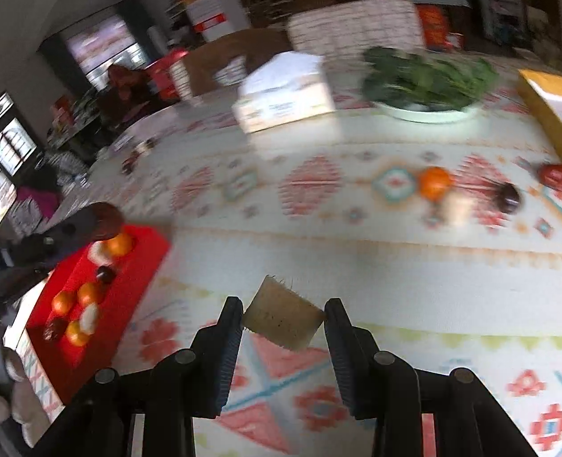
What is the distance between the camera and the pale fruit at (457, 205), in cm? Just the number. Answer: 17.5
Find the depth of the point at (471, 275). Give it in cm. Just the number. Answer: 16.2
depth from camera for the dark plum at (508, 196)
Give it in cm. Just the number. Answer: 16.5
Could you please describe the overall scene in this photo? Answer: The photo looks across a table covered with a pale cloth printed with red and blue patterns. A red tray of round, fruit-like items sits on the left, a few more lie loose on the right, and a leafy green bunch rests on a pale dish near the back. Dark gripper parts are visible in the foreground and at the left edge.
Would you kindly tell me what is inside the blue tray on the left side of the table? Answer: The tray on the left is actually red, and it holds several round, fruit-like items in orange, pale and dark colours.
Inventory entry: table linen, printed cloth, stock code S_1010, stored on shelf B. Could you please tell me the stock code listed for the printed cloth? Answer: S_1010
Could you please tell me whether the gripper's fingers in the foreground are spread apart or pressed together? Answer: Spread apart
